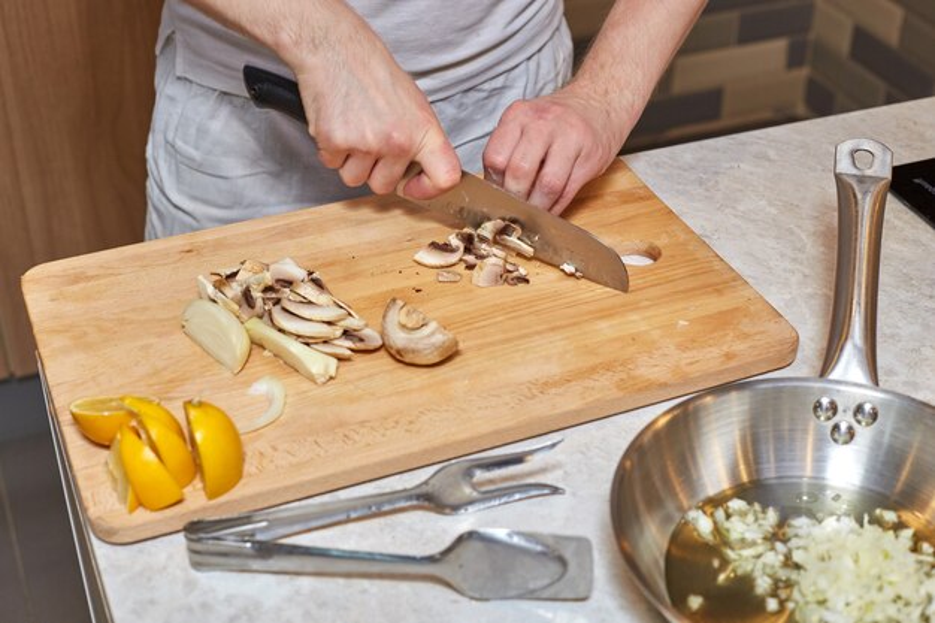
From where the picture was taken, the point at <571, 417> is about one hundred twenty centimetres away.
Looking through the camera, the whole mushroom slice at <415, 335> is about one hundred twenty-one centimetres away.
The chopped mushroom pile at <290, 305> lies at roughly one hundred twenty-four centimetres from the camera.
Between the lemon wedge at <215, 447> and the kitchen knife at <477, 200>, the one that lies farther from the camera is the kitchen knife.
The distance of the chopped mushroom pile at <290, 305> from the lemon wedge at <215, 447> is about sixteen centimetres.
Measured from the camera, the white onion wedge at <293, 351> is one hundred twenty-one centimetres away.
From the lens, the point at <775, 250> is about one hundred thirty-seven centimetres away.
